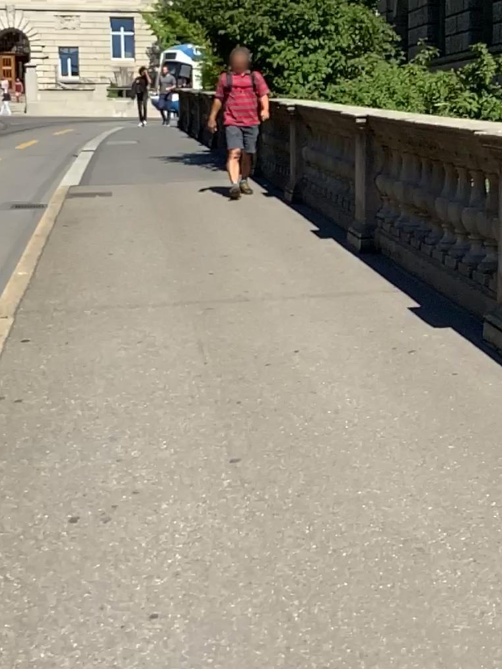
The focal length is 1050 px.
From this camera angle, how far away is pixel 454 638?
8.79 ft

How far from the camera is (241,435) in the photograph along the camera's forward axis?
13.7 ft

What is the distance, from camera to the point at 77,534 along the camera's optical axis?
338 cm

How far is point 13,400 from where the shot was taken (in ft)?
15.3

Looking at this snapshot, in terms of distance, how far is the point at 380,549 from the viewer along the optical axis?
3.19 meters

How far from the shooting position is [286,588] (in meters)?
2.99

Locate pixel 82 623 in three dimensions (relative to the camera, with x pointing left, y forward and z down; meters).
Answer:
(0.44, 2.84, 0.75)

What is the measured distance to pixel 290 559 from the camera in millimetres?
3165

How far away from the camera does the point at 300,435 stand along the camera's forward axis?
4.16 meters

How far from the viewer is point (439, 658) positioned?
2.60m
